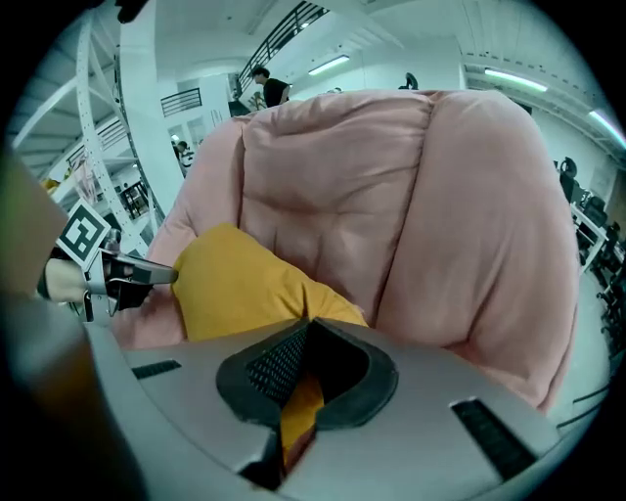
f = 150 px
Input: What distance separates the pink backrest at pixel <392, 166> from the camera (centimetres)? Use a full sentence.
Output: The camera sees the pink backrest at pixel <392, 166> at a depth of 16.6 centimetres.
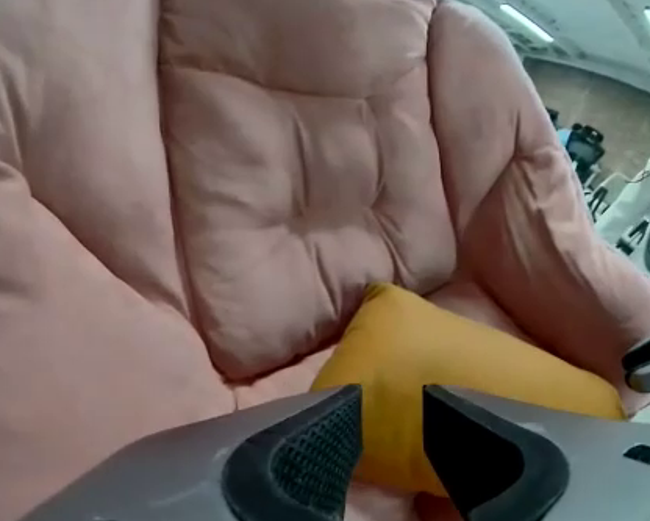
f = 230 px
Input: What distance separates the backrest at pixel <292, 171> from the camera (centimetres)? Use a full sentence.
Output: The camera sees the backrest at pixel <292, 171> at a depth of 24.7 centimetres.
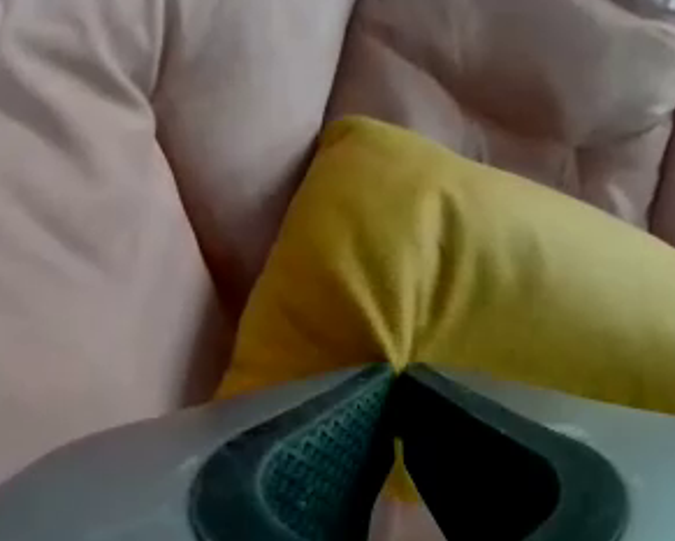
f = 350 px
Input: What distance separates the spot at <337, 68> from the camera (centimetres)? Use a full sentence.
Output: The camera sees the spot at <337, 68> at a depth of 21.6 centimetres.
